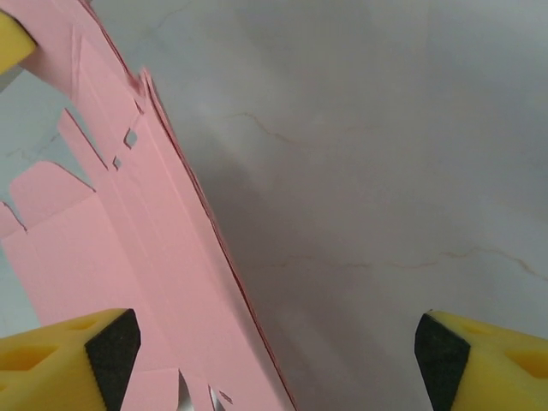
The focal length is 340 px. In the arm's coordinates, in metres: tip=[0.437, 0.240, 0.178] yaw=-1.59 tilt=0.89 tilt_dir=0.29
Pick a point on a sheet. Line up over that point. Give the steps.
Sheet: pixel (129, 248)
Spot straight below the gripper: (355, 330)
Gap right in the picture ≈ -0.132 m
Gap up in the picture ≈ 0.050 m
Picture right, in the arm's axes = (cos(yaw), sin(yaw)) = (cos(-1.59), sin(-1.59)) = (-0.019, -1.000)
Picture up, in the arm's axes = (-sin(yaw), cos(yaw)) = (1.000, -0.019)
Move = gap right · picture right + gap up · picture up = -0.132 · (-0.019, -1.000) + 0.050 · (1.000, -0.019) = (0.053, 0.131) m
Target = tip + move = (0.437, 0.240) + (0.053, 0.131) = (0.490, 0.371) m
Length of the move = √(0.053² + 0.131²) = 0.141 m
Lined up before the move (within 0.02 m)? 0.141 ≥ 0.02, so no
